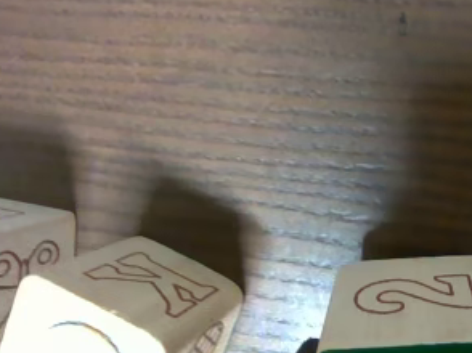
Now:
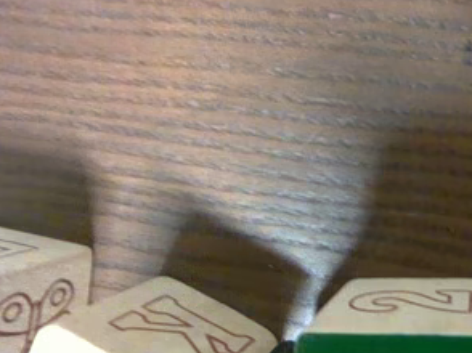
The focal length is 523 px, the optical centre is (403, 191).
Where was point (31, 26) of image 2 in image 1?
[7, 11]
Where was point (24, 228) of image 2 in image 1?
[13, 197]
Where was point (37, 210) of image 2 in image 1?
[23, 180]
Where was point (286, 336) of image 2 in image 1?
[250, 288]
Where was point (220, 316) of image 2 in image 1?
[189, 270]
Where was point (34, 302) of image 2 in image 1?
[22, 260]
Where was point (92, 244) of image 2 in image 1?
[74, 209]
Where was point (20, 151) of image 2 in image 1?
[4, 127]
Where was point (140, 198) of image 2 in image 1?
[114, 166]
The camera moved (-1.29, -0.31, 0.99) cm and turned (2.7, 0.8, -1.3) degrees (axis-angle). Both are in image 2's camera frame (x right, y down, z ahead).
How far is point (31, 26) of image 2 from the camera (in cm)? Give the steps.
In image 1: (7, 11)
Lens distortion: too large to triangulate
Estimated depth: about 10.7 cm
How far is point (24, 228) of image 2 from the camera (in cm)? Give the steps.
In image 1: (13, 197)
Lens distortion: too large to triangulate
Estimated depth: about 11.2 cm
